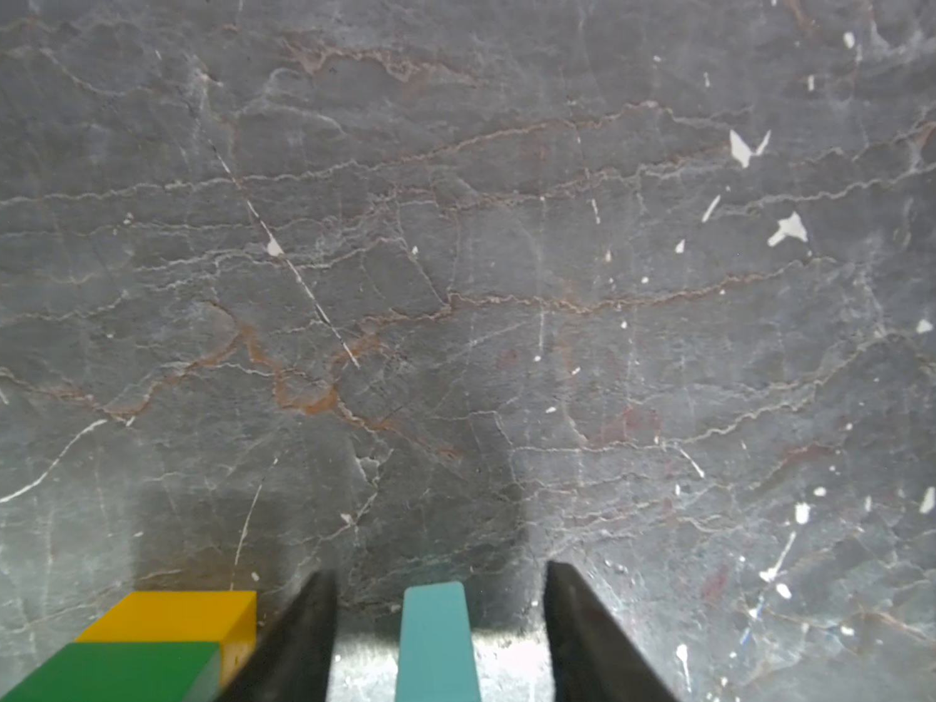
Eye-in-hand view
Query: Guess how far the light blue lego brick at pixel (436, 656) is from the lens. Report lengths in inches. Roughly is fine. Answer in JSON.
Result: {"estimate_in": 3}
Query: Does the green brick at pixel (102, 696) lie left or right of the jaws? Answer in JSON.
Result: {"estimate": "left"}
Query: Where along the depth axis is the green brick at pixel (102, 696), counting from the camera, in inches? Roughly is fine. Answer in JSON.
Result: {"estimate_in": 3}
